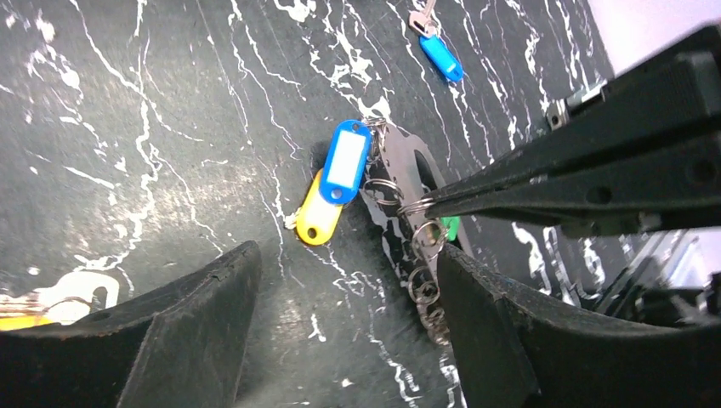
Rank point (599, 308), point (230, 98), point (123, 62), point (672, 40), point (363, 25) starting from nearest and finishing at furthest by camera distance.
1. point (123, 62)
2. point (230, 98)
3. point (363, 25)
4. point (599, 308)
5. point (672, 40)

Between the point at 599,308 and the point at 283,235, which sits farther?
the point at 599,308

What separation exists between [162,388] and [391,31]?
0.277m

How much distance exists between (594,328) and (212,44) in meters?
0.208

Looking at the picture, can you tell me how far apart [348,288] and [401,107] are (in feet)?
0.454

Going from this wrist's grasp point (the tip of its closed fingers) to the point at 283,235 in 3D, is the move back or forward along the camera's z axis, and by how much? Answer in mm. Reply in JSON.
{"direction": "forward", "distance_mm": 48}

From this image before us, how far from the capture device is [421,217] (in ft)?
0.678

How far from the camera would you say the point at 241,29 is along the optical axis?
20.8 cm

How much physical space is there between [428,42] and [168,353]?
293mm

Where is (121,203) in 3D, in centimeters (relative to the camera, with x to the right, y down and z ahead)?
(-10.1, -0.2, 15.8)

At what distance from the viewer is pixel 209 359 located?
0.318 ft

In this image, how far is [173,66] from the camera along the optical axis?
7.16 inches

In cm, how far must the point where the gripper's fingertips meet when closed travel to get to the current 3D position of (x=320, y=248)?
6.1

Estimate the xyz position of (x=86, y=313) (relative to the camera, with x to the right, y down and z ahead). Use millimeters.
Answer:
(-105, 41, 142)

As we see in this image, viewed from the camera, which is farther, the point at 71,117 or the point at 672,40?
the point at 672,40

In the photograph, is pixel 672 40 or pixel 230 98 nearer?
pixel 230 98

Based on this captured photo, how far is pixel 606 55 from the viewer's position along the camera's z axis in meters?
0.543

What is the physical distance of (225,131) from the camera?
191 millimetres

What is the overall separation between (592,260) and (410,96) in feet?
0.912

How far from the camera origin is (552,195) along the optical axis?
0.160 metres

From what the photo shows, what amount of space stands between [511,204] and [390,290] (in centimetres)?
9.4

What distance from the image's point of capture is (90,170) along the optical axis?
0.505 ft

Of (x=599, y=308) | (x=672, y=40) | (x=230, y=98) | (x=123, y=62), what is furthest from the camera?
(x=672, y=40)

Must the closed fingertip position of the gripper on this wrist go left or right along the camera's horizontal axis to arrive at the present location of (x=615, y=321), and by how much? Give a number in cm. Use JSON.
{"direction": "right", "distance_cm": 5.3}

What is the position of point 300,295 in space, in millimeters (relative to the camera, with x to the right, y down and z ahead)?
(-28, 47, 196)

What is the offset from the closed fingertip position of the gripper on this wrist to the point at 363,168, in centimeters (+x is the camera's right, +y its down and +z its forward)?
(0.8, -3.9, 5.5)

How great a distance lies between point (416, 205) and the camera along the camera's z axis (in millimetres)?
201
